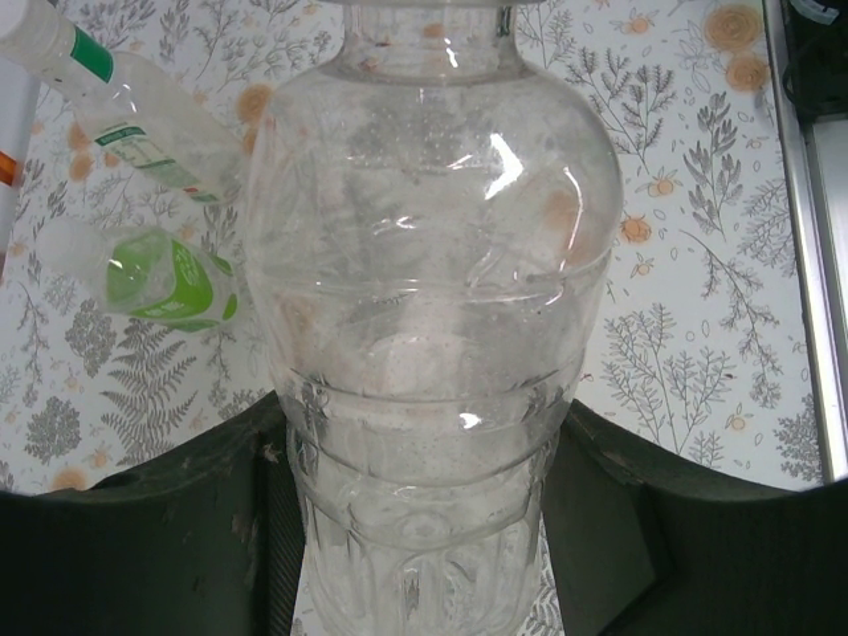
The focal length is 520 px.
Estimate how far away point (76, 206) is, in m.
0.518
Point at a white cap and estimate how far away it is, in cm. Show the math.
Position in the image: (72, 248)
Edge pixels: (63, 272), (82, 222)
Span in pixels = √((82 - 63)² + (272 - 222)²) = 53 px
Physical span ≈ 3.1 cm
Depth = focal length · physical span / span in pixels = 520 · 3.1 / 53 = 30.4 cm
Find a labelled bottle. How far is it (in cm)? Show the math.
Position in the image: (139, 115)
Edge pixels: (89, 136), (149, 61)
Span in pixels = √((149 - 89)² + (136 - 61)²) = 96 px
Physical span ≈ 6.8 cm
Depth = focal length · physical span / span in pixels = 520 · 6.8 / 96 = 36.8 cm
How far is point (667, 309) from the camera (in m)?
0.358
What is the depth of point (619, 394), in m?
0.354
